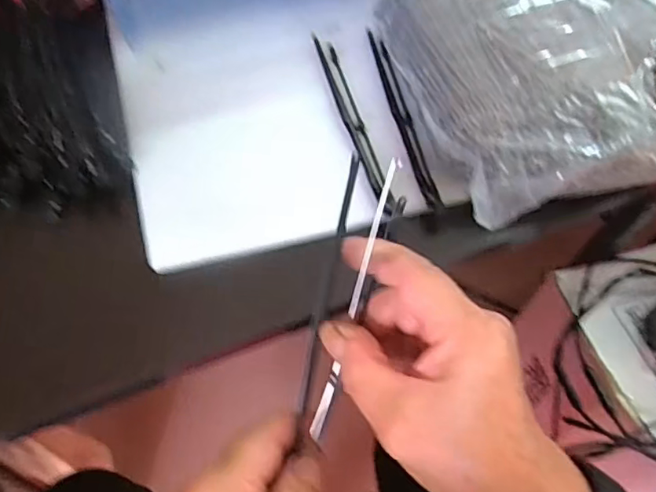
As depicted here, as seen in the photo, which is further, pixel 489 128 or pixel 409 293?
pixel 489 128

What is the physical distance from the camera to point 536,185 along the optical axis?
0.324m

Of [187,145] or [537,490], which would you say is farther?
[187,145]

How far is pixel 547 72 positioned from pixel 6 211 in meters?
0.356

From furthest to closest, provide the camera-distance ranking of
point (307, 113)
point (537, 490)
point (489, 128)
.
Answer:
point (307, 113)
point (489, 128)
point (537, 490)

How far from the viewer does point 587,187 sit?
36.8cm

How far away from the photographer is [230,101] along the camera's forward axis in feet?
1.374

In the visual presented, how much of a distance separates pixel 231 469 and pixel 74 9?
1.388ft

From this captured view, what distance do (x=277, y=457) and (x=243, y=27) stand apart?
34.0cm

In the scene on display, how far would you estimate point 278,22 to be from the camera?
45.7cm

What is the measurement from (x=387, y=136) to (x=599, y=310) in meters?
0.463

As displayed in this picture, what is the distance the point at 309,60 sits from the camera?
442mm

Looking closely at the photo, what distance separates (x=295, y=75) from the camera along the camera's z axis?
0.436 m

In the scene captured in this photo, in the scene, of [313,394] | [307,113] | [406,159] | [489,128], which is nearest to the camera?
[313,394]

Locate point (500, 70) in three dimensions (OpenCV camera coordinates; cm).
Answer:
(11.0, -11.3, 36.0)

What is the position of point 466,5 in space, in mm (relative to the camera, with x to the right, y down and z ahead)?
(101, -176, 409)

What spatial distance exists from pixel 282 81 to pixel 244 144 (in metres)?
0.066

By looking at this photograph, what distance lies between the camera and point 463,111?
0.350m

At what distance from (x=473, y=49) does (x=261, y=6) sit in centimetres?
19.0

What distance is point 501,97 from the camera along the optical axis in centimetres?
34.6

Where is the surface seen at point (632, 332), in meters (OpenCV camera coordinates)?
(0.380, 0.108, 0.704)

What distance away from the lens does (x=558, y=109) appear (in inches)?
13.04

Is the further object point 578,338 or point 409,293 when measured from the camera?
point 578,338
